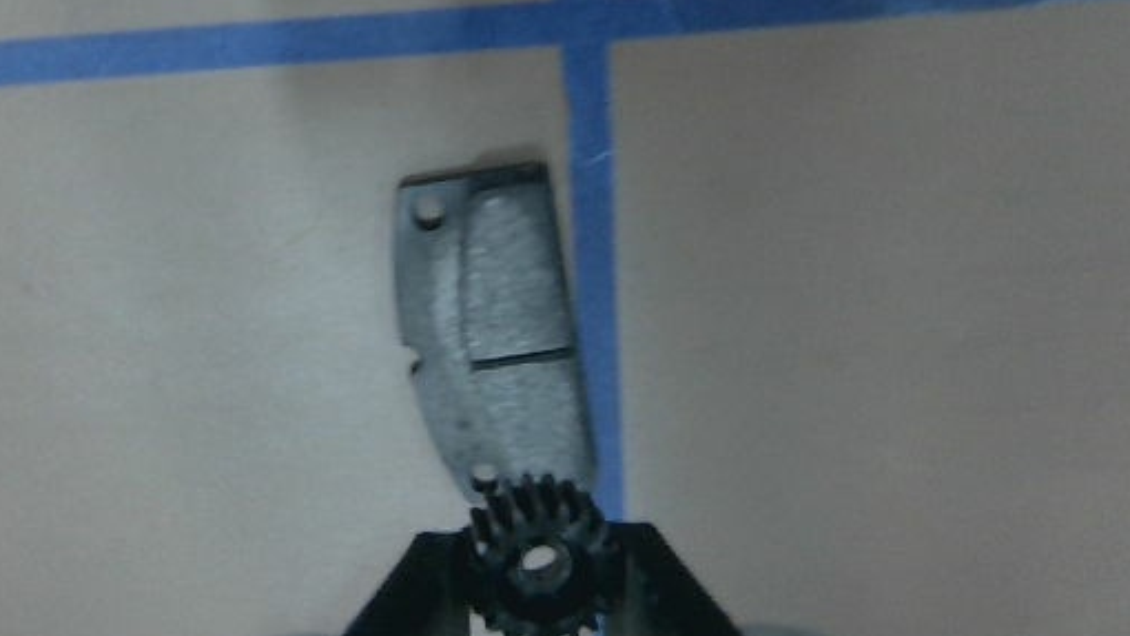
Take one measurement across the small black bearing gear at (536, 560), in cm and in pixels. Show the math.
True span ≈ 2.0 cm
Edge pixels: (470, 560), (617, 560)
Span in the image = 617 - 470 = 147 px
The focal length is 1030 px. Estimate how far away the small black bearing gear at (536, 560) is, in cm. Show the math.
Distance = focal length × true span / span in the image = 1030 × 2.0 / 147 = 14.0 cm
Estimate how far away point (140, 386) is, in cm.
25.3
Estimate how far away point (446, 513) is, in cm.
27.0
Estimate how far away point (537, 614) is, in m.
0.13
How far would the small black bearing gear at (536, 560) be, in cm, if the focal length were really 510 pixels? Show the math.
Distance = focal length × true span / span in the image = 510 × 2.0 / 147 = 6.9 cm
